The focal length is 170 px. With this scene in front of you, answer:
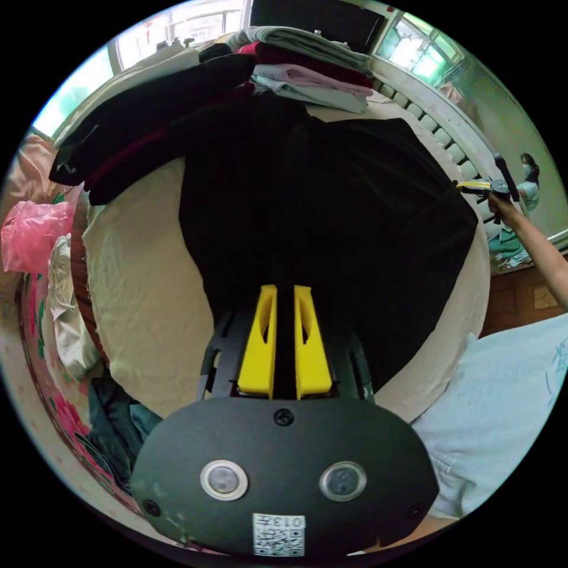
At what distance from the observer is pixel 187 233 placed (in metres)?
0.168

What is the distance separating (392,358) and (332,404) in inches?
7.67

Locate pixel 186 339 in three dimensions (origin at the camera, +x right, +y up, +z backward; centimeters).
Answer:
(-11.3, -5.6, -16.1)

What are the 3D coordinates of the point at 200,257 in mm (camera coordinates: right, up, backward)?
(-96, 35, -168)

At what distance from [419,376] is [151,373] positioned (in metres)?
0.387

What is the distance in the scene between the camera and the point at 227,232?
167 millimetres

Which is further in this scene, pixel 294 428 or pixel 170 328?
pixel 170 328

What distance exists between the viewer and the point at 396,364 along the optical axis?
189 mm

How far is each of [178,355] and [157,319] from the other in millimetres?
48

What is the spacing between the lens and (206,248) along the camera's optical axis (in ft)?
0.547

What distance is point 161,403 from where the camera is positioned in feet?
0.475

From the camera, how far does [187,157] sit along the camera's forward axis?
171 millimetres

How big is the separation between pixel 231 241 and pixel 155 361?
0.559ft

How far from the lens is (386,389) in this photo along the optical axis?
188 millimetres

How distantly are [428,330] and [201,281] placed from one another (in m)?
0.318

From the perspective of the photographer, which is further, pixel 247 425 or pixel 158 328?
pixel 158 328

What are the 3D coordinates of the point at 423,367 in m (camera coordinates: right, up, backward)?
(0.221, -0.127, -0.199)

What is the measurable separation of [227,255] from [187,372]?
14.0 cm

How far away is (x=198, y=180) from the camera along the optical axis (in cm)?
16.7

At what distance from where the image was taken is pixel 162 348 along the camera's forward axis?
0.509ft

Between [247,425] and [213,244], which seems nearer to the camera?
[247,425]
